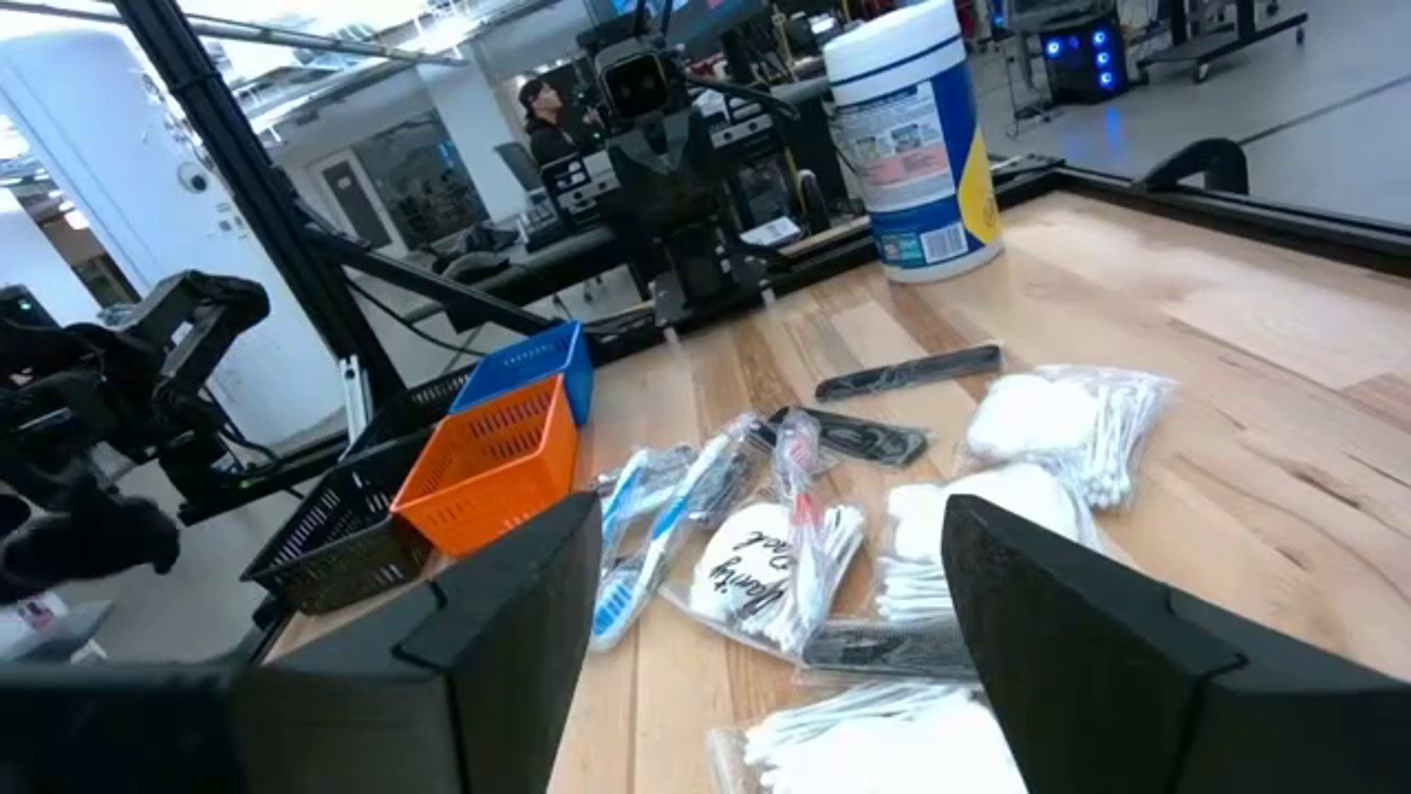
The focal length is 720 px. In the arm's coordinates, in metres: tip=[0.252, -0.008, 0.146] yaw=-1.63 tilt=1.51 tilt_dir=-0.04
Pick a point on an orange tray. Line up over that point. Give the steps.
Orange tray: at (472, 499)
Spot straight below the gripper: below the image
Offset right in the image: about -0.219 m
Offset up in the image: about 0.306 m
Image right, in the arm's axes = (cos(yaw), sin(yaw)) = (cos(-1.63), sin(-1.63)) = (-0.059, -0.998)
Image up, in the arm's axes = (-sin(yaw), cos(yaw)) = (0.998, -0.059)
Move = offset right * image right + offset up * image up = -0.219 * (-0.059, -0.998) + 0.306 * (0.998, -0.059) = (0.318, 0.201) m
Goal = tip + move = (0.252, -0.008) + (0.318, 0.201) = (0.570, 0.193) m
Length of the move = sqrt(0.318^2 + 0.201^2) = 0.376 m
Lined up before the move (within 0.02 m)? 0.376 >= 0.02, so no
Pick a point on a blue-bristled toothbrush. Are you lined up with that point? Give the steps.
Blue-bristled toothbrush: at (629, 583)
Spot straight below the gripper: below the image
Offset right in the image: about -0.113 m
Offset up in the image: about 0.212 m
Image right, in the arm's axes = (cos(yaw), sin(yaw)) = (cos(-1.63), sin(-1.63)) = (-0.059, -0.998)
Image up, in the arm's axes = (-sin(yaw), cos(yaw)) = (0.998, -0.059)
Move = offset right * image right + offset up * image up = -0.113 * (-0.059, -0.998) + 0.212 * (0.998, -0.059) = (0.218, 0.100) m
Goal = tip + move = (0.252, -0.008) + (0.218, 0.100) = (0.470, 0.092) m
Length of the move = sqrt(0.218^2 + 0.100^2) = 0.240 m
Lined up (within 0.02 m)? 0.240 >= 0.02, so no
